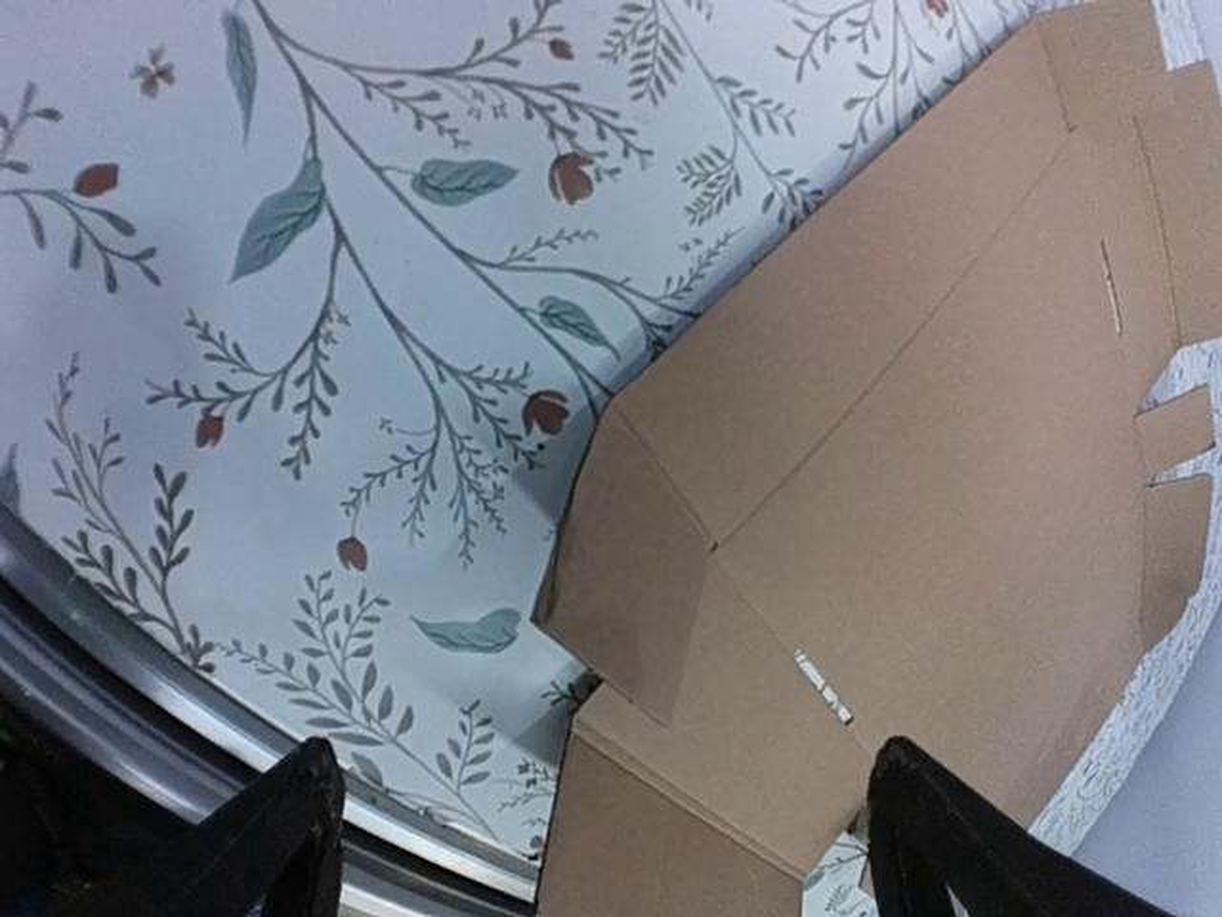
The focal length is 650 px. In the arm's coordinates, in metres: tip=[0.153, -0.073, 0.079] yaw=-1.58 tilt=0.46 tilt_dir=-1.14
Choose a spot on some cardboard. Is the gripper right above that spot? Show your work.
Cardboard: pixel (871, 514)
Going straight down, the gripper lands at: (484, 593)
Offset right in the picture ≈ 0.134 m
Offset up in the picture ≈ 0.000 m
Picture right, in the arm's axes = (cos(yaw), sin(yaw)) = (cos(-1.58), sin(-1.58)) = (-0.009, -1.000)
Picture up, in the arm's axes = (-sin(yaw), cos(yaw)) = (1.000, -0.009)
Move = offset right × picture right + offset up × picture up = 0.134 × (-0.009, -1.000) + 0.000 × (1.000, -0.009) = (-0.001, -0.134) m
Target = tip + move = (0.153, -0.073) + (-0.001, -0.134) = (0.152, -0.207) m
Distance to move = √((-0.001)² + (-0.134)²) = 0.134 m
Lined up (within 0.02 m)? 0.134 ≥ 0.02, so no
